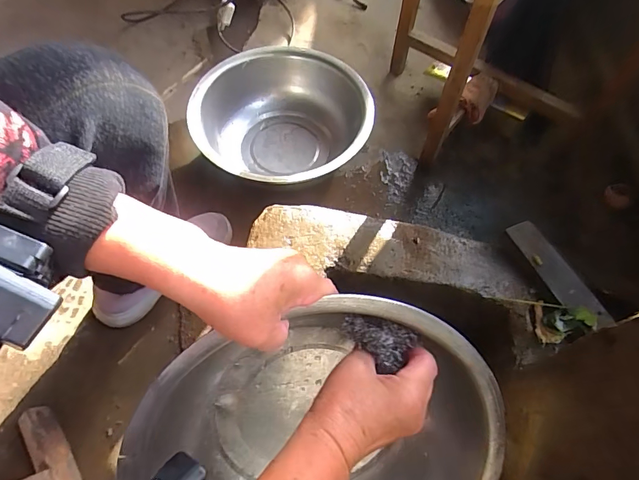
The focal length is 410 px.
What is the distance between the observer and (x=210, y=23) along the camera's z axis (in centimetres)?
97.2

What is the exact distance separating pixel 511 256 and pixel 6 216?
557 millimetres

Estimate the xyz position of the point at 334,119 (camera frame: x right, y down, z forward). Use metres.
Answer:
(0.030, -0.249, 0.856)

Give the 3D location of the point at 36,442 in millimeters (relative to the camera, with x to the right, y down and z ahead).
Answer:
(-372, 267, 543)

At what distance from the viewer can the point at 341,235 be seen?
574 millimetres

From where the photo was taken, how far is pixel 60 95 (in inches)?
10.71

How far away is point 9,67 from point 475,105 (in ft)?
2.29

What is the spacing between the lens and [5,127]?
0.22 m

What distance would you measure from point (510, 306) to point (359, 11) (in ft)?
2.81

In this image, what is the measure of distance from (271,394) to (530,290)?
0.37 m

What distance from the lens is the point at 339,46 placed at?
3.242 ft

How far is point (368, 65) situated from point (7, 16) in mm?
1003

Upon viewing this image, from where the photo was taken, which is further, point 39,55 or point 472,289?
point 472,289

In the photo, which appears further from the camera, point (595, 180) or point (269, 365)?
point (595, 180)

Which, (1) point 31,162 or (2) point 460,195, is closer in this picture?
(1) point 31,162

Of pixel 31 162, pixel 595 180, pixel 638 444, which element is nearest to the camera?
pixel 31 162

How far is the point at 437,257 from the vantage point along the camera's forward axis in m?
0.57

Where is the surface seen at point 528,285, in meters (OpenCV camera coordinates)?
(0.279, 0.061, 0.551)

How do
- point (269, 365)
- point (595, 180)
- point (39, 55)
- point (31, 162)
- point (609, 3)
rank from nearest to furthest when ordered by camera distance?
1. point (31, 162)
2. point (39, 55)
3. point (269, 365)
4. point (609, 3)
5. point (595, 180)

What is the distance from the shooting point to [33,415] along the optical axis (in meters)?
0.56

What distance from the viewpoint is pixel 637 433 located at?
0.31 meters

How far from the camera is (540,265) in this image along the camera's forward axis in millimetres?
540

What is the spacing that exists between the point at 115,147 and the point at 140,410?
19.4 cm
